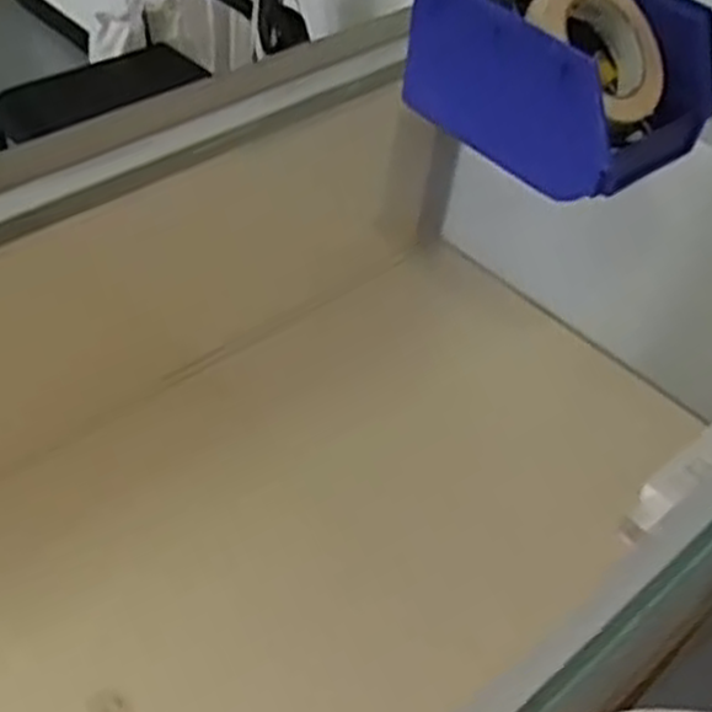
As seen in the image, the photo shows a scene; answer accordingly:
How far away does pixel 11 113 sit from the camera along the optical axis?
67.00 inches

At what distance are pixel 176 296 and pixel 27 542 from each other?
10.74 inches

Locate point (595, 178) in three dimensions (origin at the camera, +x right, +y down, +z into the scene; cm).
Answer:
(16.5, -12.0, 64.9)

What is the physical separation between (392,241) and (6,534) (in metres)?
0.462

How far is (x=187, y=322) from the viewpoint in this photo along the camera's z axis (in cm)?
87.9

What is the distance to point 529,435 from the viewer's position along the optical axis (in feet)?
3.588

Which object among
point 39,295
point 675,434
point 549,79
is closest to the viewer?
point 549,79

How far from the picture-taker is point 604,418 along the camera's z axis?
1031 mm

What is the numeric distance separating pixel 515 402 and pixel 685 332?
8.64 inches

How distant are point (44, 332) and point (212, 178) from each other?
0.211 m

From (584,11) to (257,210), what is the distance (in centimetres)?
32.7

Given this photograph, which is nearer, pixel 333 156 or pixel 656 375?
pixel 333 156

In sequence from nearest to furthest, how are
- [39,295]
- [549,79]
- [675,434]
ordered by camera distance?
[549,79] < [39,295] < [675,434]

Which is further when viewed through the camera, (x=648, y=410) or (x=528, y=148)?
(x=648, y=410)

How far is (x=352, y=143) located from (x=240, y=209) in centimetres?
12.0

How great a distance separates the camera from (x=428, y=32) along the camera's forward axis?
71.8 cm

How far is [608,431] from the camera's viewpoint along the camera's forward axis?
1.034 meters

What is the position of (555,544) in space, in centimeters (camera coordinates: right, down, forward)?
(23.9, 22.7, 107.5)

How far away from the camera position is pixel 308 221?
87.0 cm

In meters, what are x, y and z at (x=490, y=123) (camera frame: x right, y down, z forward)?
(0.100, -0.173, 0.710)

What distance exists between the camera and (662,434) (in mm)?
991

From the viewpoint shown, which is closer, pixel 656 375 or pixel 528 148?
pixel 528 148

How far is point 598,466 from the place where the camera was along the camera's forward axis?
1.051 meters
